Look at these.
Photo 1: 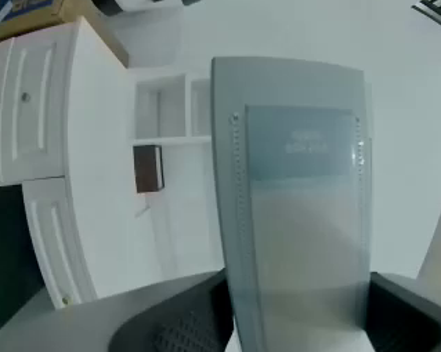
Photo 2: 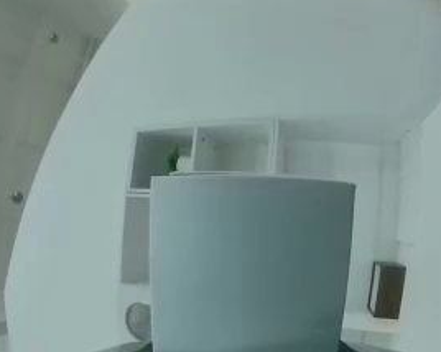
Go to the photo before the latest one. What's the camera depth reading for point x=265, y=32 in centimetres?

103.9 centimeters

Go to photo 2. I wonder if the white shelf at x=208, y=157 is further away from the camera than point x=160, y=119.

No

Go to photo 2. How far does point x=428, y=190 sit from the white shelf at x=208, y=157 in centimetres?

83.9 centimeters

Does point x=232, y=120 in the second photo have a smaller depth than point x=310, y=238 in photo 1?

No

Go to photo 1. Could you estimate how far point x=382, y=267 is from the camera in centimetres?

120.5 centimeters

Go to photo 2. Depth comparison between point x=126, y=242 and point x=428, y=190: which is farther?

Point x=126, y=242

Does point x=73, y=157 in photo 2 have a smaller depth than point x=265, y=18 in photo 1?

No

